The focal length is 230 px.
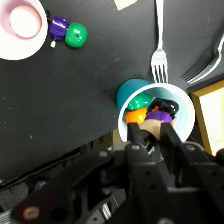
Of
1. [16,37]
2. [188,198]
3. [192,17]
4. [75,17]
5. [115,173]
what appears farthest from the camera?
[192,17]

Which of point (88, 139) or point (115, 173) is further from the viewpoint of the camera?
point (88, 139)

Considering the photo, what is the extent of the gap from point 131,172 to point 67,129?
30.3 centimetres

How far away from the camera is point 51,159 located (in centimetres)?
40.9

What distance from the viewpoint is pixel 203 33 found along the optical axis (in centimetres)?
37.7

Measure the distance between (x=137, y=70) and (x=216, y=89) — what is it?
139mm

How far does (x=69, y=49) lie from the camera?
1.152 feet

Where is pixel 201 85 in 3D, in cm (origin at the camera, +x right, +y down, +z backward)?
(15.8, -4.8, -40.8)

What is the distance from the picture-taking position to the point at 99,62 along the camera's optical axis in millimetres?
365

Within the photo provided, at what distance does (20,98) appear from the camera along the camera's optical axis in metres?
0.364

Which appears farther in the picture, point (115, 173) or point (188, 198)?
point (115, 173)

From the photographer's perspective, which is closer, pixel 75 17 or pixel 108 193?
pixel 108 193

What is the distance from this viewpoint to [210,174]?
9.7cm

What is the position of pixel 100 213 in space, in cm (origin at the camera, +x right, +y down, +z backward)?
(-2.0, 16.9, -38.1)

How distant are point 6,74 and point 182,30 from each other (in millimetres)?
287

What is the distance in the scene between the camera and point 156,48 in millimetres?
372

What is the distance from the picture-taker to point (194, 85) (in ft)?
1.333

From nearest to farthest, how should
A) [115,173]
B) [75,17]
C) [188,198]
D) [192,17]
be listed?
[188,198] < [115,173] < [75,17] < [192,17]

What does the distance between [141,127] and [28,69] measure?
0.813ft

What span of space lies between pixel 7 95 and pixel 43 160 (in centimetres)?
13.0

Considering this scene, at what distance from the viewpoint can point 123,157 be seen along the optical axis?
0.126 meters

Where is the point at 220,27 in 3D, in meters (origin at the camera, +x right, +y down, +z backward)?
(0.179, -0.138, -0.379)

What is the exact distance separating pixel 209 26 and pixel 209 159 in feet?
1.049
